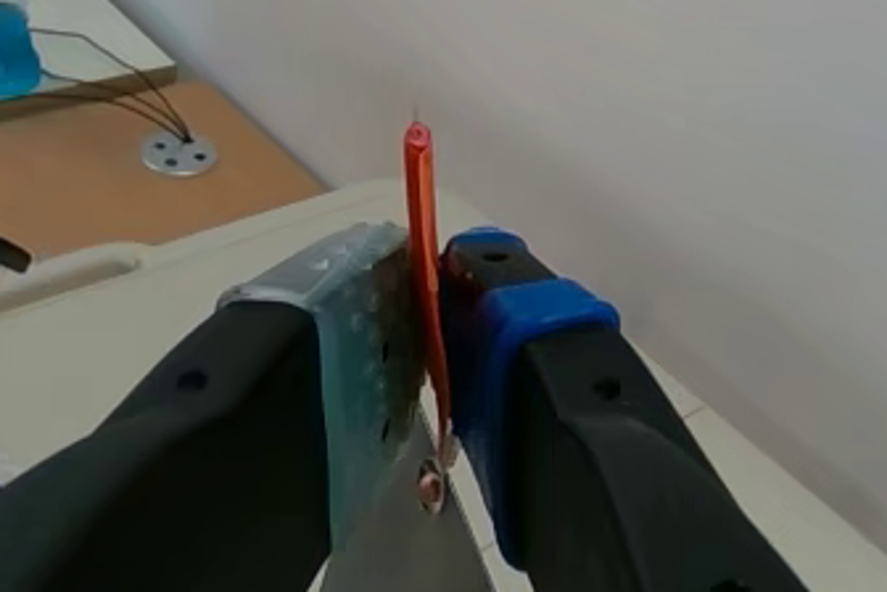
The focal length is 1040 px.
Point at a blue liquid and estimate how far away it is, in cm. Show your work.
Location: (1, 43)
Edge pixels: (3, 3), (3, 96)
Span in the image = 96 − 3 = 93 px
Actual span ≈ 9.1 cm
Depth = focal length × actual span ÷ span in the image = 1040 × 9.1 ÷ 93 = 101.8 cm
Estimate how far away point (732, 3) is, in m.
0.675
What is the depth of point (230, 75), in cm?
111.8
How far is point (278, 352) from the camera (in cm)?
9.4
